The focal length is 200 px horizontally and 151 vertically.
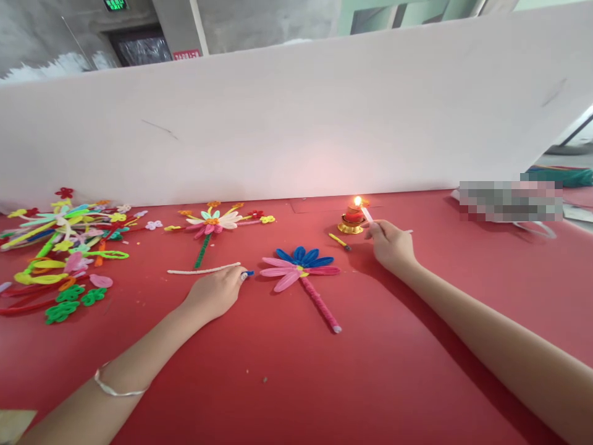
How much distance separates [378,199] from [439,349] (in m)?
0.444

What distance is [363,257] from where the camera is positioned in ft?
1.368

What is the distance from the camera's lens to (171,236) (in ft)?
1.444

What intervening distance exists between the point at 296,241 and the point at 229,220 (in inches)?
7.04

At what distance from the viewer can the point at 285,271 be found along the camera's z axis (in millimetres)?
357

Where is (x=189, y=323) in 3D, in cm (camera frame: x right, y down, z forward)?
(-14.4, 18.1, 24.3)

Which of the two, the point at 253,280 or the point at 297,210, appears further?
the point at 297,210

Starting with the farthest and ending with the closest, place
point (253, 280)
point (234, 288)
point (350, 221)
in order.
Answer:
point (350, 221), point (253, 280), point (234, 288)

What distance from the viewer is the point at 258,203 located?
581 millimetres

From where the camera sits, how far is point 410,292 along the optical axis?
35.5 centimetres

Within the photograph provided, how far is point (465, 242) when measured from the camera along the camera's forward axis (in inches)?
18.63

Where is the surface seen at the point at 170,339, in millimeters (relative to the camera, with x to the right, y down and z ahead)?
(-160, 199, 226)

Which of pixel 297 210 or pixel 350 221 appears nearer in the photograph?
pixel 350 221

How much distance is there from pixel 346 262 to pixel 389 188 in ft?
1.278

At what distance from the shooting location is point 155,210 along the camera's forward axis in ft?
1.777

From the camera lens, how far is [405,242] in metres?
0.361

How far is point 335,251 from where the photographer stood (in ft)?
1.390

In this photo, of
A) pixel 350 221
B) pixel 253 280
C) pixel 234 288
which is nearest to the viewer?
pixel 234 288

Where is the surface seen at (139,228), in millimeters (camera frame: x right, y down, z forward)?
(-417, 22, 460)

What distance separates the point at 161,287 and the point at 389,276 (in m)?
0.405

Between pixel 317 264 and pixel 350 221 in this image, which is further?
pixel 350 221

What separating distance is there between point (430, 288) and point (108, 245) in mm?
647

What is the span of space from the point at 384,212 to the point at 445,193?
0.219 meters
